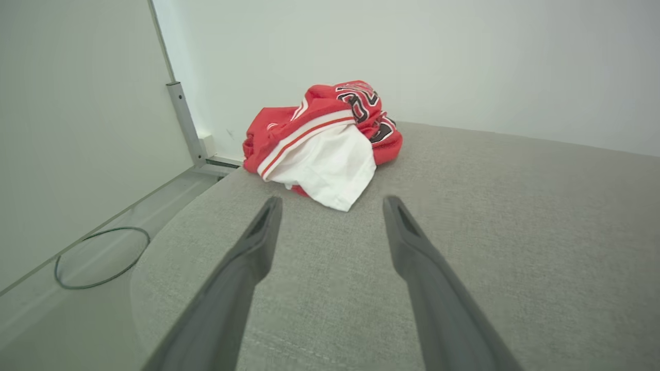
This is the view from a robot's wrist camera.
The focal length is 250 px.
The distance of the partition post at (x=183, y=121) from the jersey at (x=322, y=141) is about 78.9 centimetres.
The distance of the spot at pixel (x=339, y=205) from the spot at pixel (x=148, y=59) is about 82.8 centimetres.
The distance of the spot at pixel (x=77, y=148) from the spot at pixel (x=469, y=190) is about 87.8 centimetres.
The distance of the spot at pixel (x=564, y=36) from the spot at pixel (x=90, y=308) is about 121.7 centimetres.
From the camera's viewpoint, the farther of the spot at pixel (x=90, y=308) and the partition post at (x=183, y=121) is the partition post at (x=183, y=121).
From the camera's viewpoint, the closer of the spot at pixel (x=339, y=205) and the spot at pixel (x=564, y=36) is the spot at pixel (x=339, y=205).
